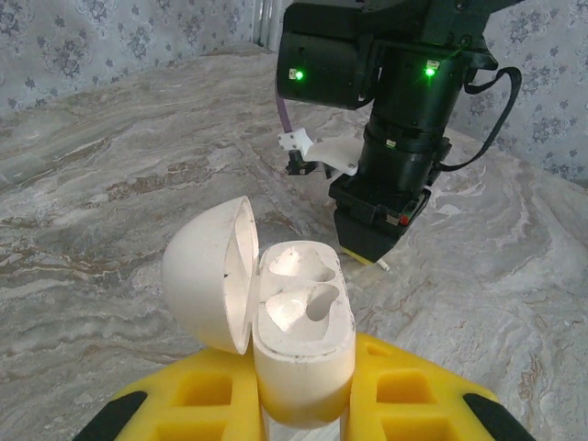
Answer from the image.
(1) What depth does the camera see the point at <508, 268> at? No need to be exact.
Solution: 40cm
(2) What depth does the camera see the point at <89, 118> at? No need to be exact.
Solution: 46cm
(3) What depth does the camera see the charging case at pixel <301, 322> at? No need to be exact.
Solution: 7cm
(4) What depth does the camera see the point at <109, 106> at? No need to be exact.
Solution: 48cm
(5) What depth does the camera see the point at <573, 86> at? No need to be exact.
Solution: 56cm
